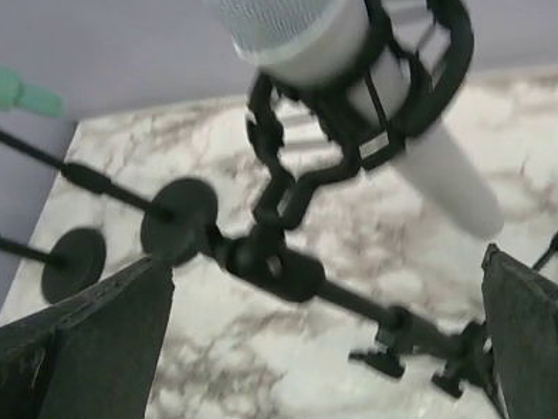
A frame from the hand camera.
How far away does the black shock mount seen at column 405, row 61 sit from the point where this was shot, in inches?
8.7 in
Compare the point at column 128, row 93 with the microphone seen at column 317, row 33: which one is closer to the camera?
the microphone seen at column 317, row 33
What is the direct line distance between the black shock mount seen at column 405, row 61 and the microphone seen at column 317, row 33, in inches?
2.3 in
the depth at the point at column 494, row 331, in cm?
13.3 cm
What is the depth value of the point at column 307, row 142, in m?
0.584 m
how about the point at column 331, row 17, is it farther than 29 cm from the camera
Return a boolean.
false
